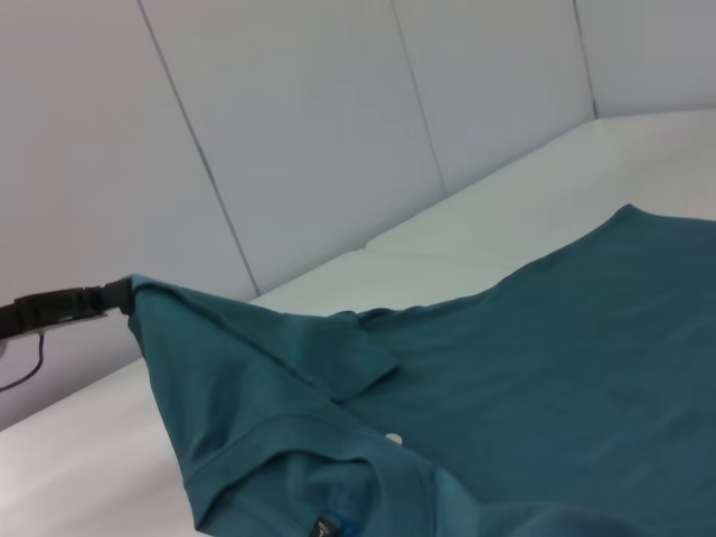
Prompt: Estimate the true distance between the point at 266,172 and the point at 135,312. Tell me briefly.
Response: About 46.4 cm, straight-line.

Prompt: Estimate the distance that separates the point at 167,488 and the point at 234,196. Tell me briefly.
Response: Approximately 50.5 cm.

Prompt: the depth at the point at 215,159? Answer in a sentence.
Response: It's about 98.3 cm away.

